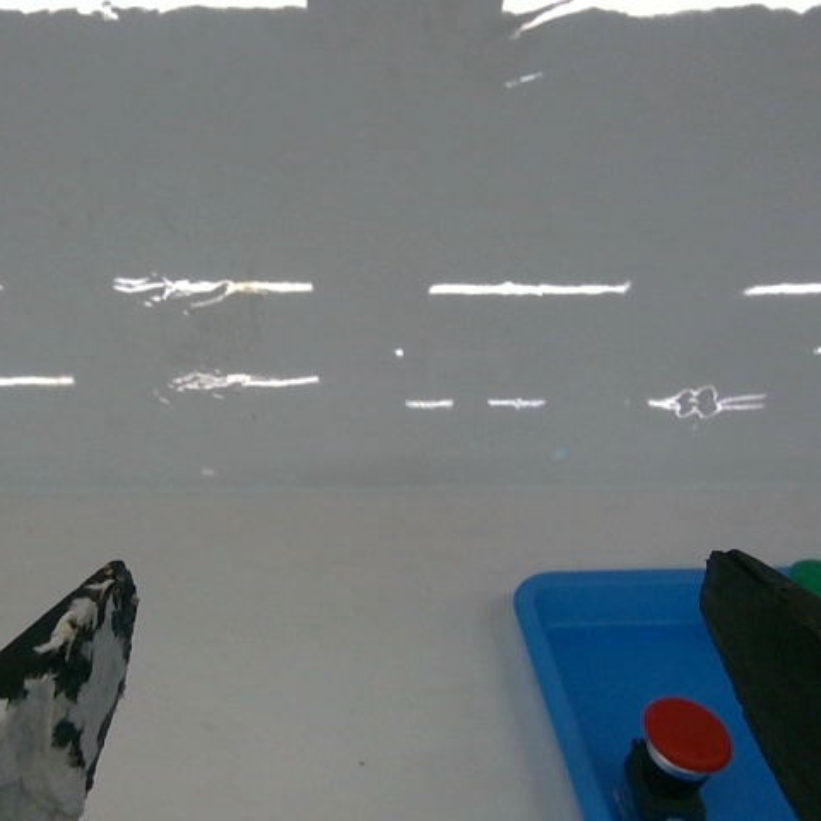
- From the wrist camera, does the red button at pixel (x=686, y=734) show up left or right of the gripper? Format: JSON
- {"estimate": "right"}
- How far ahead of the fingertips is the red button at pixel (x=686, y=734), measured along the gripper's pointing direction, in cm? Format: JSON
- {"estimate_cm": 12.3}
